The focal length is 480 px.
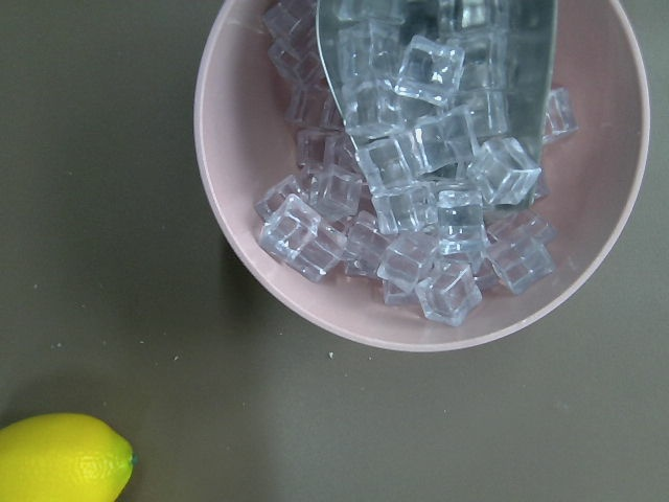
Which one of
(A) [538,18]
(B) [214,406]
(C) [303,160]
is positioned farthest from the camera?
(B) [214,406]

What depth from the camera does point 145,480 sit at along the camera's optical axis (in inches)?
12.42

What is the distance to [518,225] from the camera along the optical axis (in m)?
0.25

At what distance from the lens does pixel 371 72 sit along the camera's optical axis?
0.22 meters

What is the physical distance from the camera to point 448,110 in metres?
0.22

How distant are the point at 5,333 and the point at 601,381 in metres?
0.39

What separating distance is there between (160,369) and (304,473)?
0.382ft

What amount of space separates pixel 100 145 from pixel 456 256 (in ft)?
0.74

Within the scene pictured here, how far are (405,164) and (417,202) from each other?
0.02m

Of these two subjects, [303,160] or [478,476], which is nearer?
[303,160]

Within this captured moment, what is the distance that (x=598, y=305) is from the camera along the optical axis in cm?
32.0

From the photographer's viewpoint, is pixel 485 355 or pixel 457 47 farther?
pixel 485 355

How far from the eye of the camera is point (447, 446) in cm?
32.2

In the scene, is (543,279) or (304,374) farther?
(304,374)

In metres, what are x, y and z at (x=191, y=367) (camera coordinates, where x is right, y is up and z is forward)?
(-0.093, -0.076, 0.312)

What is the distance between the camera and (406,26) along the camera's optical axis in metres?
0.22

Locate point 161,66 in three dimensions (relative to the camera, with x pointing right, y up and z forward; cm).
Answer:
(-10.8, 11.3, 29.9)

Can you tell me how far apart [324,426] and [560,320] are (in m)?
0.17

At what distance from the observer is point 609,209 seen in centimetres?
22.5

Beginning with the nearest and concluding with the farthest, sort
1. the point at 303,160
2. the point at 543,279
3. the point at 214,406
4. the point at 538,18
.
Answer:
1. the point at 538,18
2. the point at 543,279
3. the point at 303,160
4. the point at 214,406

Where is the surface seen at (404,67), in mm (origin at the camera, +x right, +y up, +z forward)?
(30, 81, 216)

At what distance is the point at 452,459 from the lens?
323 mm

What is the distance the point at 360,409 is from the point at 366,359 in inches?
1.33
